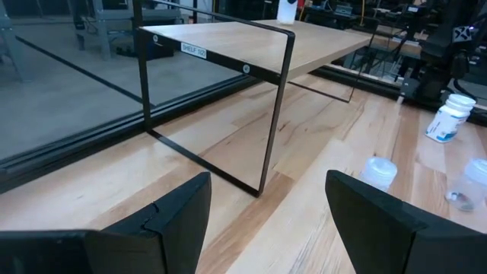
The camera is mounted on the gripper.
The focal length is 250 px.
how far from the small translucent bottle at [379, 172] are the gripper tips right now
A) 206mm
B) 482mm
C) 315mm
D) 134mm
A) 206mm

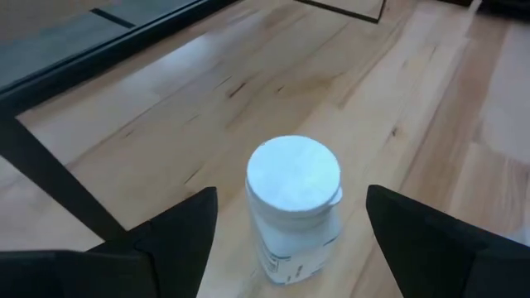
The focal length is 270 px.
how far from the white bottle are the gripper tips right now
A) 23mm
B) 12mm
B) 12mm

